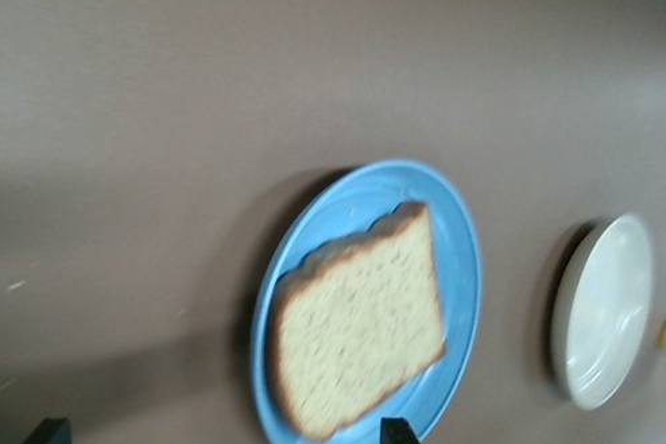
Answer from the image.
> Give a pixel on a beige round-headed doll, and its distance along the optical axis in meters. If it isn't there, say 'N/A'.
N/A
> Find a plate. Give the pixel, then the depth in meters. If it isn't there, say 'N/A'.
(461, 232), 0.37 m
